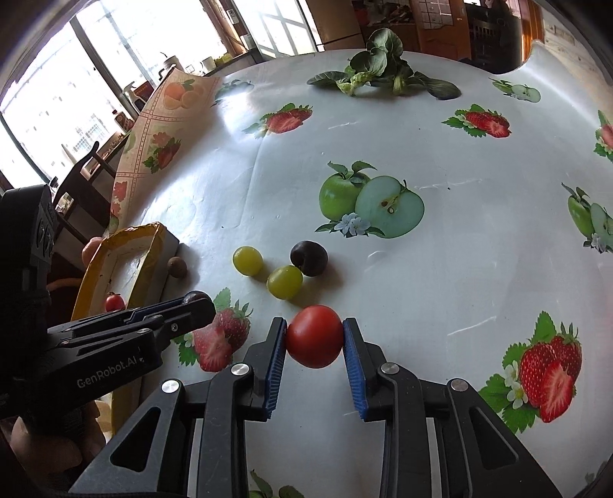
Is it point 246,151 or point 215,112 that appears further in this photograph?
point 215,112

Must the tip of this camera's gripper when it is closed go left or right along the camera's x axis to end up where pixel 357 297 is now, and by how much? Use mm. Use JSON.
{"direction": "right", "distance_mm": 29}

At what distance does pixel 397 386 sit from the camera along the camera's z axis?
68 mm

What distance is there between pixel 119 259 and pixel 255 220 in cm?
27.8

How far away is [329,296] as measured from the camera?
0.544 ft

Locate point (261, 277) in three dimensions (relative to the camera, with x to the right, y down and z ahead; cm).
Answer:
(-4.3, 1.2, 19.2)

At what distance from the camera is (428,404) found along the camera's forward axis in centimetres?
6.4

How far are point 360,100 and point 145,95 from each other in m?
1.36

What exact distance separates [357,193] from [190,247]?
0.19m

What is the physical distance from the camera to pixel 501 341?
10.5 cm

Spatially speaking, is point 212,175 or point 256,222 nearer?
point 256,222

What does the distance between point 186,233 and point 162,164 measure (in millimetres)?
215

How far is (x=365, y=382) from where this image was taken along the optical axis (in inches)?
2.87

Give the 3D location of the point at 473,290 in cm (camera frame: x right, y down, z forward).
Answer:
(10.7, 1.8, 12.9)

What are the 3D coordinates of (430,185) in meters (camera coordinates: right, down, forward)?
(0.101, -0.066, 0.176)

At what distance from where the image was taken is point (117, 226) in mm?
344

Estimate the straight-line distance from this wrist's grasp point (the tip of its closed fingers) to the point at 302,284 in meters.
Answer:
0.05

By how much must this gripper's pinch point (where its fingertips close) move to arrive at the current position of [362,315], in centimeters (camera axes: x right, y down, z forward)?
(3.2, -0.2, 2.2)

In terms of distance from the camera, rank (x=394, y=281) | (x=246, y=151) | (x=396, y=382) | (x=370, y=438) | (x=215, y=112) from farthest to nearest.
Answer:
(x=215, y=112) → (x=246, y=151) → (x=394, y=281) → (x=370, y=438) → (x=396, y=382)

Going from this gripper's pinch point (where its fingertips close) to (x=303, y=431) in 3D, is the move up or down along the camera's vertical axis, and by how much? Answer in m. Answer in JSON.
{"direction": "down", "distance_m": 0.069}

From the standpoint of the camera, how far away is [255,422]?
0.13 metres

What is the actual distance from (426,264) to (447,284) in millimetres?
21

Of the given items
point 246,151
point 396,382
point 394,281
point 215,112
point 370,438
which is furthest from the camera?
point 215,112

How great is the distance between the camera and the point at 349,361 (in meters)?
0.10

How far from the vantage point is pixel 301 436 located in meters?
0.12

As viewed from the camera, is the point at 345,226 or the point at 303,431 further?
the point at 345,226

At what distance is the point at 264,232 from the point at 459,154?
0.669 ft
